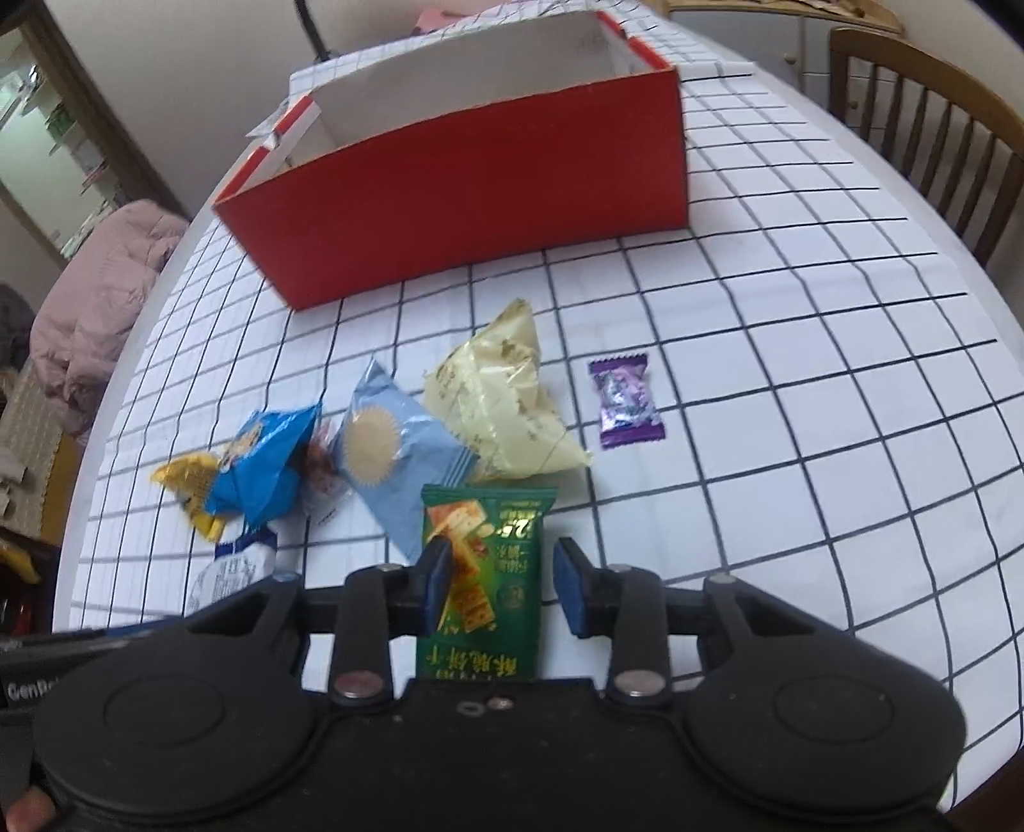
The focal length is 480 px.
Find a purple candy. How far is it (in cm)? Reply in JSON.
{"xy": [624, 404], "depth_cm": 20.4}
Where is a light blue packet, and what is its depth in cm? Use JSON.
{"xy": [397, 461], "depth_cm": 20.0}
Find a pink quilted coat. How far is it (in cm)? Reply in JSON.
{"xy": [103, 301], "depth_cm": 73.2}
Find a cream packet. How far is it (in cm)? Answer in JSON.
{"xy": [500, 397], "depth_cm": 18.9}
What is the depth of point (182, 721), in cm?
4.1
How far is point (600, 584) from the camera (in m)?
0.100
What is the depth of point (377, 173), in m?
0.223
